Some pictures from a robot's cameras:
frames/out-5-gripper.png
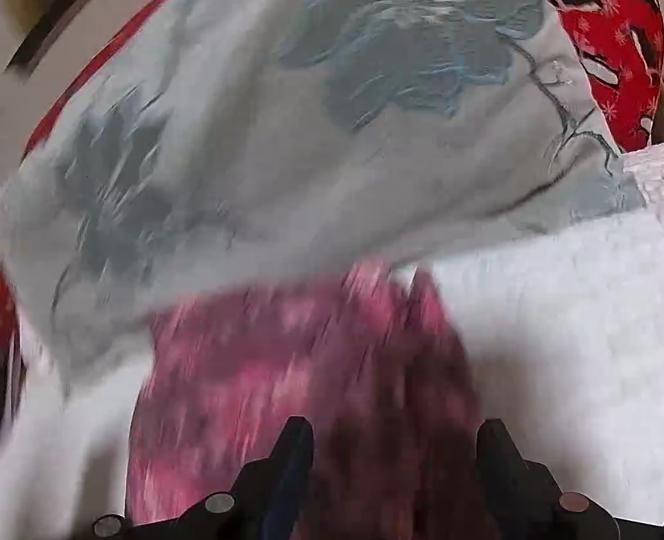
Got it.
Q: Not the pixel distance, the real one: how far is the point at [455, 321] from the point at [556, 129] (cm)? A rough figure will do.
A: 13 cm
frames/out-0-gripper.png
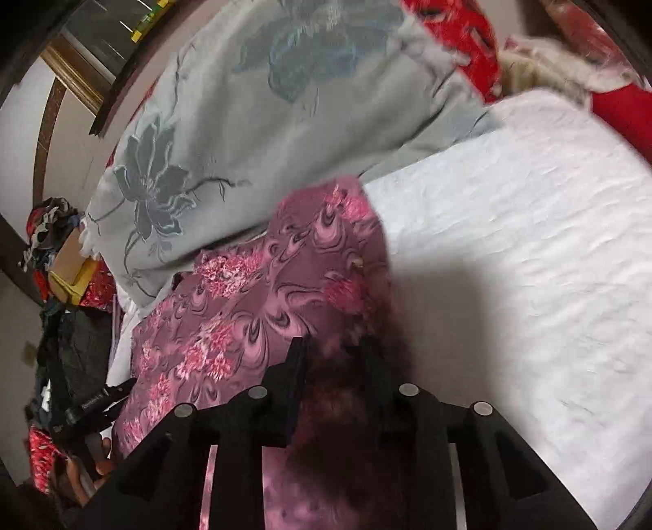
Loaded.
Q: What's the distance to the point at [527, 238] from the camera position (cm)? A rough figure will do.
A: 10 cm
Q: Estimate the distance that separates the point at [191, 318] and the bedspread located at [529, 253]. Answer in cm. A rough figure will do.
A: 26 cm
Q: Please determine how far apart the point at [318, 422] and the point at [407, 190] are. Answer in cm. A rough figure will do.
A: 16 cm
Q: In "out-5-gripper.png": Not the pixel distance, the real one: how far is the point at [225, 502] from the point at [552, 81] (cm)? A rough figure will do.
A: 26 cm
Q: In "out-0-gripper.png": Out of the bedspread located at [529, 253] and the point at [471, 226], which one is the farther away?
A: the point at [471, 226]
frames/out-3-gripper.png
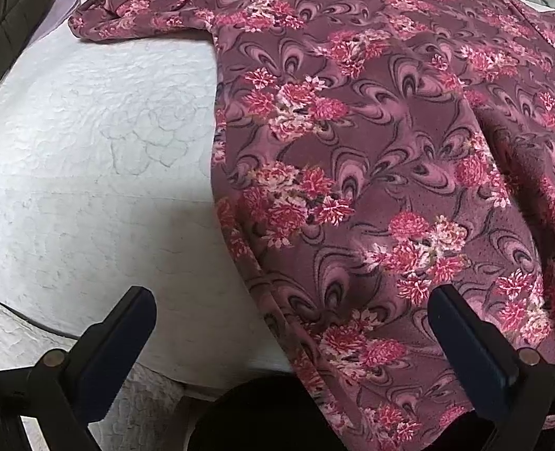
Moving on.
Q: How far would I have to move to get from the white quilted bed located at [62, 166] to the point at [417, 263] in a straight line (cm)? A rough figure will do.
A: 26 cm
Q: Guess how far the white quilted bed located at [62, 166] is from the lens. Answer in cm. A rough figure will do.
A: 22 cm
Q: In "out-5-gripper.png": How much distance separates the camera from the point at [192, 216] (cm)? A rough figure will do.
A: 27 cm
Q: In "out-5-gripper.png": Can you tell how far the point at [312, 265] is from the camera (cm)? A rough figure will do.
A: 27 cm
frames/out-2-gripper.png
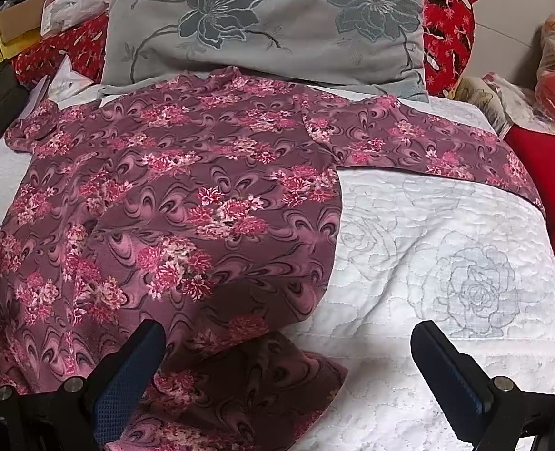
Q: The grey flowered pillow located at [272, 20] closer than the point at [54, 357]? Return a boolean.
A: false
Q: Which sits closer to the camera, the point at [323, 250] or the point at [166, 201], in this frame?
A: the point at [323, 250]
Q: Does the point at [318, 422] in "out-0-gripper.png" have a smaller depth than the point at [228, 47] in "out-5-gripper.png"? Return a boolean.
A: true
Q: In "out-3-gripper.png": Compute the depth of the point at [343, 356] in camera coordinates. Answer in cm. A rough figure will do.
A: 14 cm
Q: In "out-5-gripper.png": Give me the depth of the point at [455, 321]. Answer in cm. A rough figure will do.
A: 21 cm
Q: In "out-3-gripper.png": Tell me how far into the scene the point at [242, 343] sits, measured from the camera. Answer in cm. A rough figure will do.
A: 17 cm
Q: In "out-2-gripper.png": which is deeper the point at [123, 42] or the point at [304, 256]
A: the point at [123, 42]
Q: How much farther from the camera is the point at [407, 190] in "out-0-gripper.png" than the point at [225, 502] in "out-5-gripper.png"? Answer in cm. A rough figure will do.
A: 10 cm
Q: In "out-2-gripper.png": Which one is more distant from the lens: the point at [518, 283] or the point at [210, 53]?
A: the point at [210, 53]
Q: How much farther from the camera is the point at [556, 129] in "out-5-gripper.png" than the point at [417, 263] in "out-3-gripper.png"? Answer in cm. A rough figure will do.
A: 6 cm
